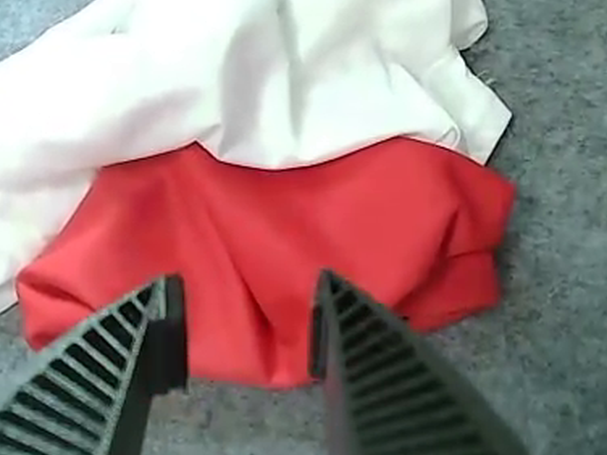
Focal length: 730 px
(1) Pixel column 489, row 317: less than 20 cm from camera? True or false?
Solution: false
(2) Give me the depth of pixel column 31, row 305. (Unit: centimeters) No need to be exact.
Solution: approximately 28 cm
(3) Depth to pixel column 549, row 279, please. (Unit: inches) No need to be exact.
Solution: approximately 12 in
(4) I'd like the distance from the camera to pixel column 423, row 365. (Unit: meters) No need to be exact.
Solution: approximately 0.11 m
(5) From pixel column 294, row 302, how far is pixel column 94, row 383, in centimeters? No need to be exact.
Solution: approximately 17 cm
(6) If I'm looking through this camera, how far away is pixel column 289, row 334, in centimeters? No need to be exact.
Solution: approximately 27 cm
